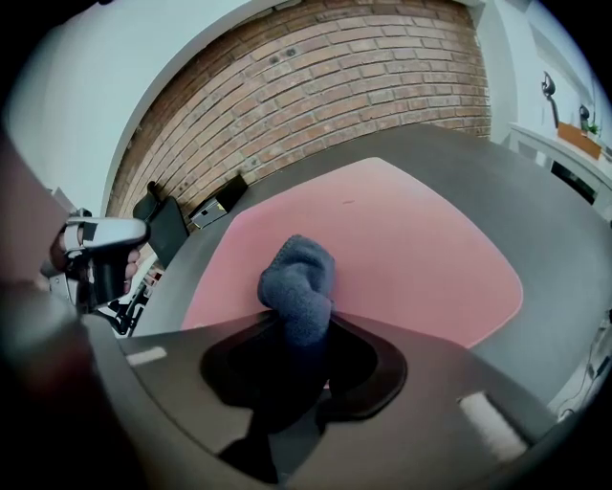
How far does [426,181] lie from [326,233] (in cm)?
19.2

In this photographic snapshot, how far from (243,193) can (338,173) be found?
486mm

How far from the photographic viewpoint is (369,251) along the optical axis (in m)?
0.153

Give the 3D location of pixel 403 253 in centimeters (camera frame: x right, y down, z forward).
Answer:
(9.9, 1.2, 13.3)

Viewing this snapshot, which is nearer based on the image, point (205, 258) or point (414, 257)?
point (414, 257)

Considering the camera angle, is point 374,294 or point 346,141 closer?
point 374,294

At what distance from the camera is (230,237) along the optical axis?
33.5 cm

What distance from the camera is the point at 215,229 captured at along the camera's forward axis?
0.457 meters

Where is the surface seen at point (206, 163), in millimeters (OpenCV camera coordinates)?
(-518, -399, 600)

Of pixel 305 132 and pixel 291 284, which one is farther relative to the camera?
pixel 305 132

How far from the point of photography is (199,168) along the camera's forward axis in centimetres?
61.7

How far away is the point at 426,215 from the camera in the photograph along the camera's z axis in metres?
0.147

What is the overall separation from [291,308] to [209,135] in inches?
32.25

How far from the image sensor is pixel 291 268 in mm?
106

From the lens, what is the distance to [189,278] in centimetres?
29.7

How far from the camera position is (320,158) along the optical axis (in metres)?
0.507

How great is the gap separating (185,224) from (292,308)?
92.2 cm

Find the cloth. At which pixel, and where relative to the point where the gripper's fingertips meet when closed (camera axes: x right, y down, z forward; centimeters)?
(297,280), offset (0.1, -2.6, -0.9)
